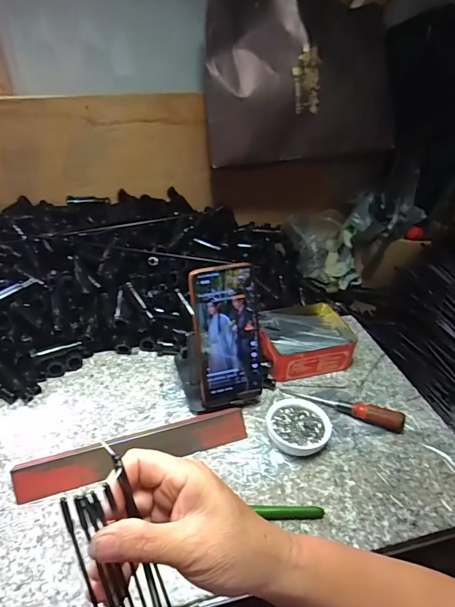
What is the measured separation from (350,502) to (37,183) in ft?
2.126

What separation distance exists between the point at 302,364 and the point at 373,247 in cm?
30.7

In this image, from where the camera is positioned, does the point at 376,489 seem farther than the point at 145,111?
No

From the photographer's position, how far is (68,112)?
0.662 m

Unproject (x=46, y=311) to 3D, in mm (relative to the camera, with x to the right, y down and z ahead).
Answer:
(-246, 13, 569)

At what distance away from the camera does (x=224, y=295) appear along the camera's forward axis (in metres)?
0.494

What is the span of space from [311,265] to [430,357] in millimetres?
276

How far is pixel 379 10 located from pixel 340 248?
374 mm

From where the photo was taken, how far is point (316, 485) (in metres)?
0.456

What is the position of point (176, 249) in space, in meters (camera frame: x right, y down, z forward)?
(-0.085, -0.085, 0.704)

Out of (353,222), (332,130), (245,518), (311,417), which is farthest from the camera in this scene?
(353,222)

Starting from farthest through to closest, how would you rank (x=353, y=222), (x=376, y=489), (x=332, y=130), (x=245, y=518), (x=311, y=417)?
(x=353, y=222) → (x=332, y=130) → (x=311, y=417) → (x=376, y=489) → (x=245, y=518)

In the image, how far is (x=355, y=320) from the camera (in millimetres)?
719

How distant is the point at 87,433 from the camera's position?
49.1cm

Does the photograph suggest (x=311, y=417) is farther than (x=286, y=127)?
No

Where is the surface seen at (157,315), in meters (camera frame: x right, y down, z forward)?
(-0.102, 0.019, 0.613)

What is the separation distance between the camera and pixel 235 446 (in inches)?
19.36

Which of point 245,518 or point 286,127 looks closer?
point 245,518

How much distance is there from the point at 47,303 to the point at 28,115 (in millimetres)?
286

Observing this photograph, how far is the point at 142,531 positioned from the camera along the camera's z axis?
21.9 centimetres

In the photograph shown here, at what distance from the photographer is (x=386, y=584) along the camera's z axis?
261 mm

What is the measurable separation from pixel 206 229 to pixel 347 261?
0.285 meters

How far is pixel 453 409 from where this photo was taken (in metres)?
0.585
